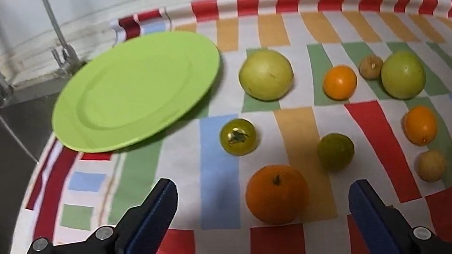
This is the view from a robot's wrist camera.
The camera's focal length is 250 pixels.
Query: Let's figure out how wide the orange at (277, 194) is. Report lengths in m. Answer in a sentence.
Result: From the image, the width of the orange at (277, 194) is estimated at 0.041 m.
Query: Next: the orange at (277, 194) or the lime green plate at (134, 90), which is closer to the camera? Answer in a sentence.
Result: Looking at the orange at (277, 194) and the lime green plate at (134, 90), what sits nearer the lens is the orange.
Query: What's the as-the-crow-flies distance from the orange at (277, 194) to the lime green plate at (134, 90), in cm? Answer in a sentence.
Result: The orange at (277, 194) and the lime green plate at (134, 90) are 21.5 cm apart.
